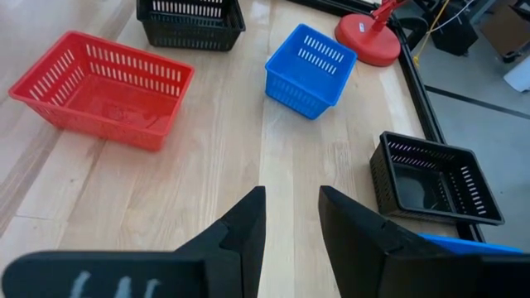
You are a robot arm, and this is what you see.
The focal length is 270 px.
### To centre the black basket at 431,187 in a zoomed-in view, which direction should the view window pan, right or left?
right

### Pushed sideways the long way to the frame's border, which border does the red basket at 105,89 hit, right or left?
right

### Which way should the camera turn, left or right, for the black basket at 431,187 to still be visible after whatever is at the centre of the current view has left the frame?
right

